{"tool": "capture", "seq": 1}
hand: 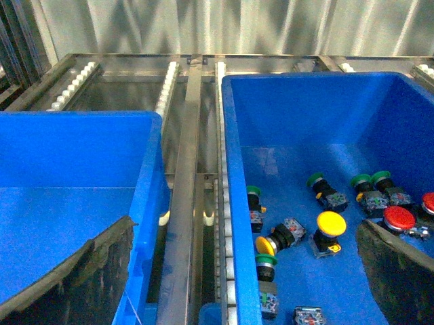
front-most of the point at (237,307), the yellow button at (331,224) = point at (237,307)
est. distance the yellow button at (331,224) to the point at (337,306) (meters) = 0.111
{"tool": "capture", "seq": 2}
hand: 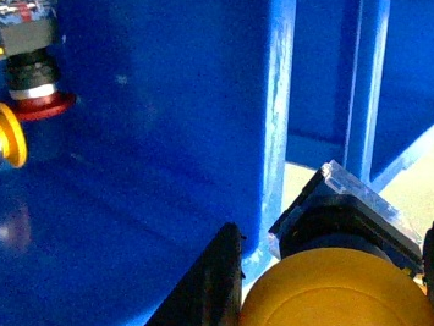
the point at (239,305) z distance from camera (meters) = 0.093
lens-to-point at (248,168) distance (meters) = 0.242
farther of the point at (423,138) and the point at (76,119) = point at (423,138)
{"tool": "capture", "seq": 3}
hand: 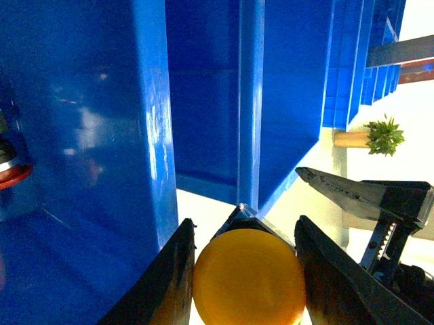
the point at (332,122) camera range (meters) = 0.680
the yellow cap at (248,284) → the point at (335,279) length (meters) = 0.025
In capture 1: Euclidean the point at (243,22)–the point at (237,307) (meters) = 0.946
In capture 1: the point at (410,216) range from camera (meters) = 0.390
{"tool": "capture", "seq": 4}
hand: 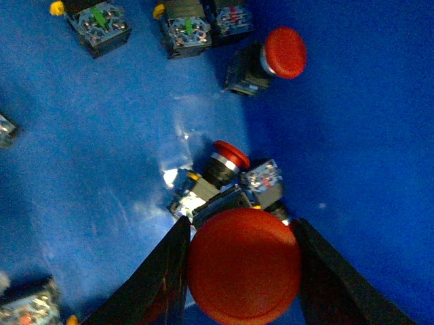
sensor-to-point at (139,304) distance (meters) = 0.061
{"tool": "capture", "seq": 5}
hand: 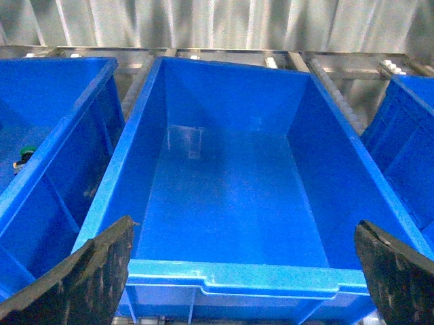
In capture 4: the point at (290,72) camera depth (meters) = 0.198
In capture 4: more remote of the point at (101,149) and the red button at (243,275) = point at (101,149)
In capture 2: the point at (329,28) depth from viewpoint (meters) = 0.307
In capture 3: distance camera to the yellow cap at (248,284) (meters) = 0.081
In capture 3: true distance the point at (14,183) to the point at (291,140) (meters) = 0.443
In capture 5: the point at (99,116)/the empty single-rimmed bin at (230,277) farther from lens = point at (99,116)
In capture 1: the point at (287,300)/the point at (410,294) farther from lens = point at (287,300)
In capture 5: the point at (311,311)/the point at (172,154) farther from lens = point at (172,154)
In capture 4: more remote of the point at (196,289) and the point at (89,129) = point at (89,129)
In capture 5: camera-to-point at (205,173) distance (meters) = 0.565
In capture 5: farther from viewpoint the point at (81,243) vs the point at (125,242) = point at (81,243)
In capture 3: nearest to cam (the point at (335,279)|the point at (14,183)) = point at (335,279)
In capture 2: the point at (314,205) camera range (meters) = 0.118
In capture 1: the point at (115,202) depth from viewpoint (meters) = 0.493
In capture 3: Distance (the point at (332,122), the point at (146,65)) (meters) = 0.647
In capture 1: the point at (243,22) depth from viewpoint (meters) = 0.932
